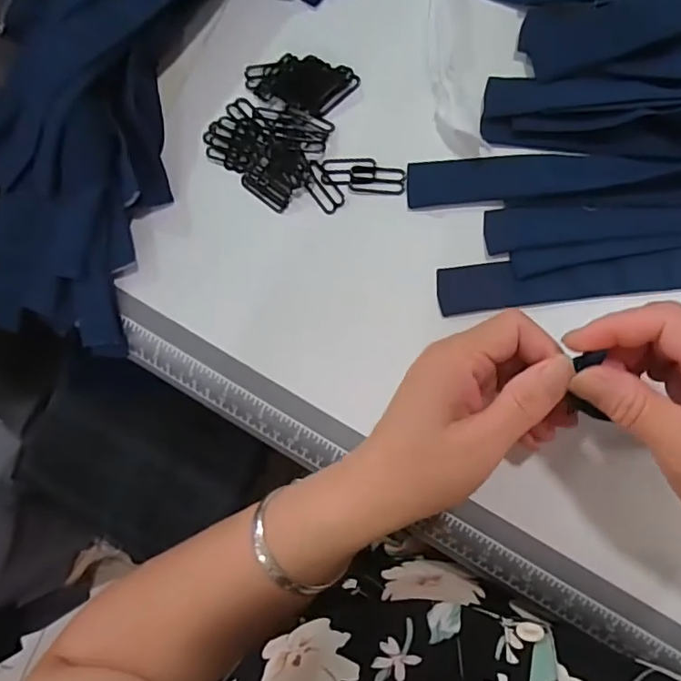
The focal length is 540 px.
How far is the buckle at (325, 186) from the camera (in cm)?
31.8
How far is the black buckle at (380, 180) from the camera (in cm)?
31.6
